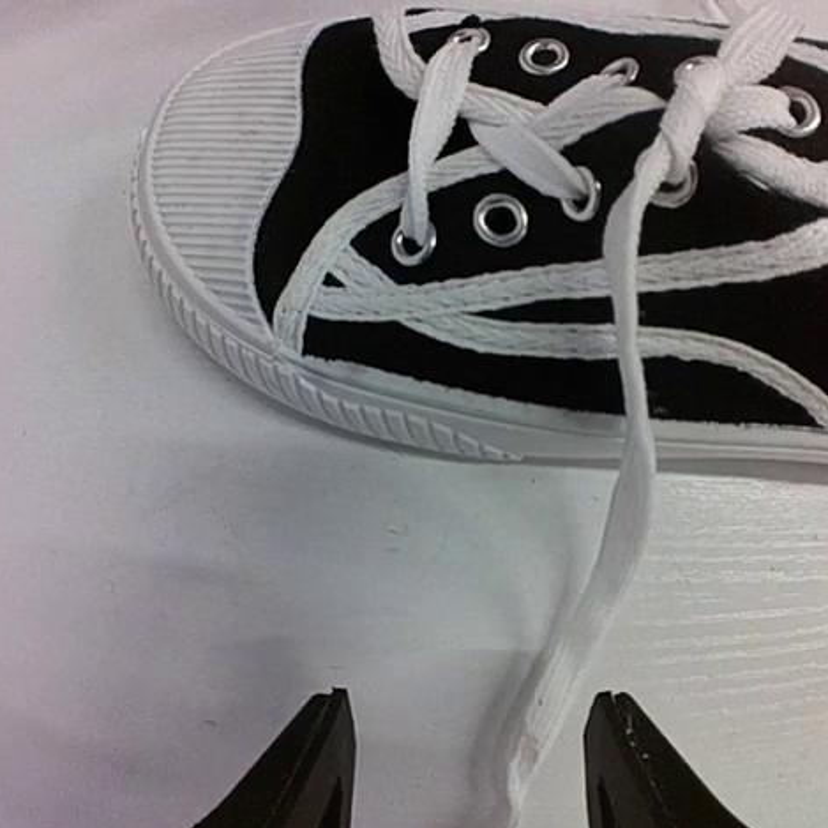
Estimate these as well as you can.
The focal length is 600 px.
range to the shoe at (489, 237) from gripper tips = 8.0 cm.
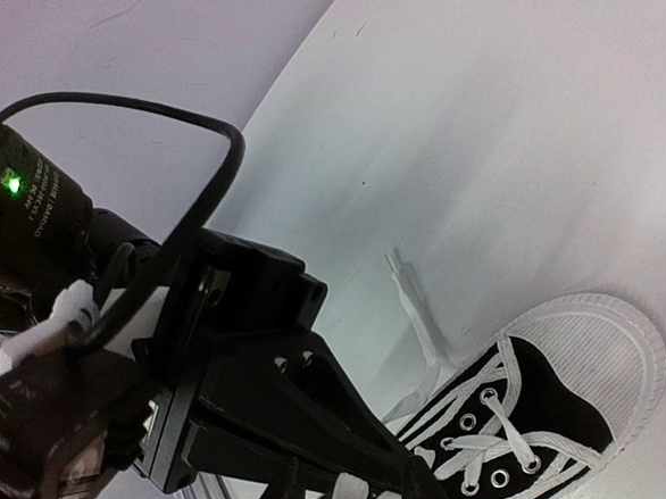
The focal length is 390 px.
range to the shoe from gripper tips = 10.3 cm.
